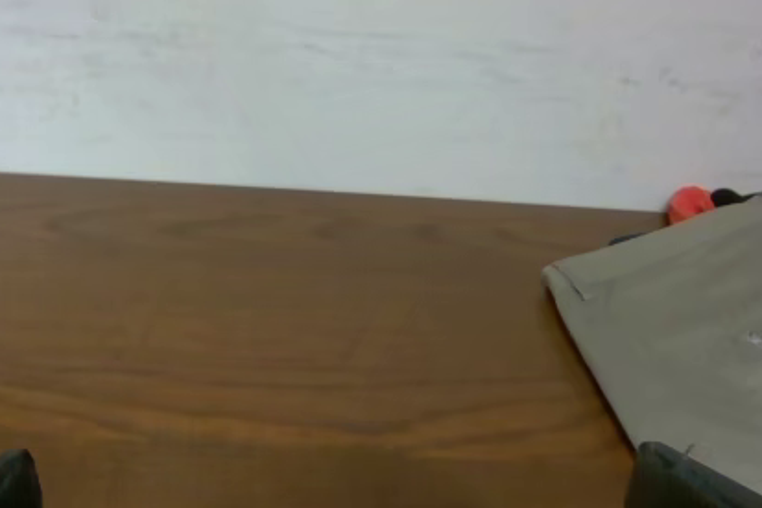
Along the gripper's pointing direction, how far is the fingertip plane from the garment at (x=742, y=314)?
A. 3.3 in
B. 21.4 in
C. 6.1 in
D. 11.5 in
D

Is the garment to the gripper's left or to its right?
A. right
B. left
A

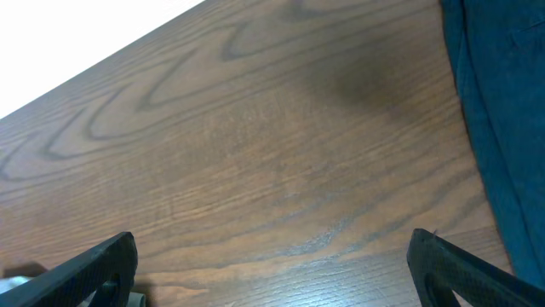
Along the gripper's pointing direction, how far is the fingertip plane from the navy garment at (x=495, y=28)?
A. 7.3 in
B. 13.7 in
A

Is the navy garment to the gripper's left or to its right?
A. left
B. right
B

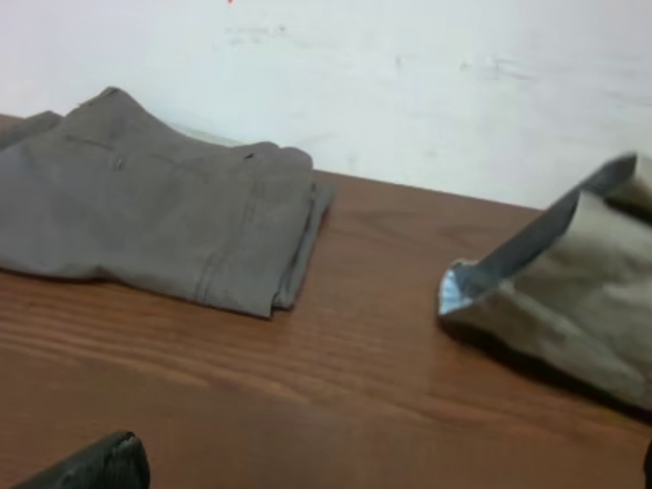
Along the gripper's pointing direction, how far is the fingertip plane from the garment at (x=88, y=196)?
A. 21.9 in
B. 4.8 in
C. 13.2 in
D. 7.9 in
C

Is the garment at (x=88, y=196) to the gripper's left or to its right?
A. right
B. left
B

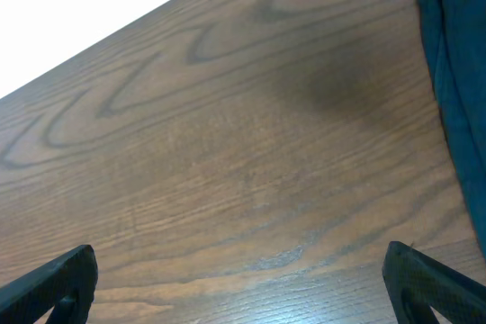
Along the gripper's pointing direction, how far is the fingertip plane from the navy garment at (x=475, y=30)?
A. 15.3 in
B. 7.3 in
B

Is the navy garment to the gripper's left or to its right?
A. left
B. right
B

